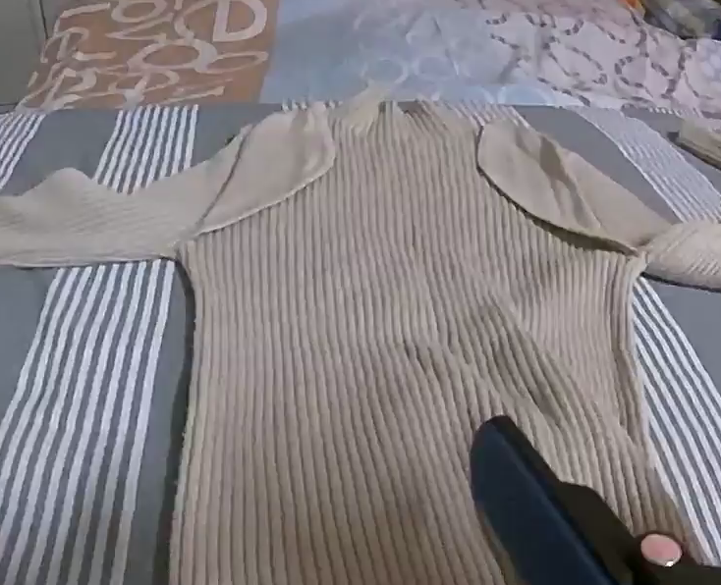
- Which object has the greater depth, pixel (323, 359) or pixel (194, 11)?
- pixel (194, 11)
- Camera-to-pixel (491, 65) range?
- 1109 millimetres
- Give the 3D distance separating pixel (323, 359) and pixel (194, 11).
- 1241 millimetres
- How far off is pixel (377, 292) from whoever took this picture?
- 384 millimetres
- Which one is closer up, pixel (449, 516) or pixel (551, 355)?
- pixel (449, 516)
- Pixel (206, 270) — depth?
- 386 millimetres
